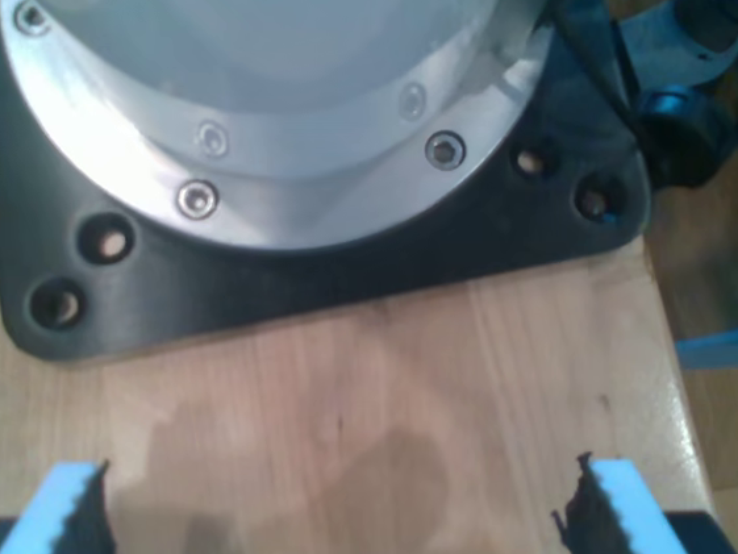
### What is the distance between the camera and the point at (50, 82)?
Roughly 16.8 cm.

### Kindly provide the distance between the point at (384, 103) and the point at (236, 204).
Roughly 6.1 cm.

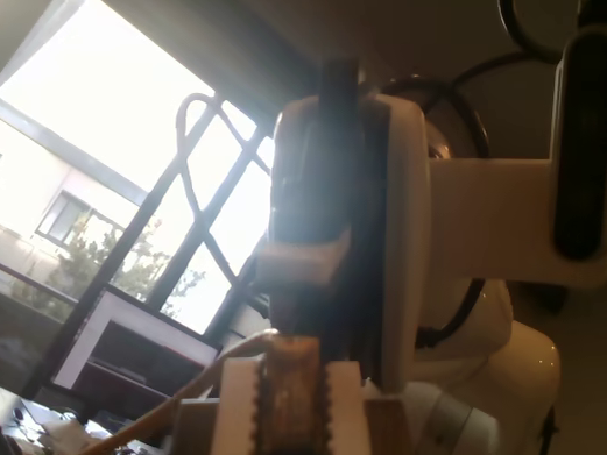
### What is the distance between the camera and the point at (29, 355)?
Roughly 279.9 cm.

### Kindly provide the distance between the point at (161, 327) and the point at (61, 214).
Roughly 104.0 cm.

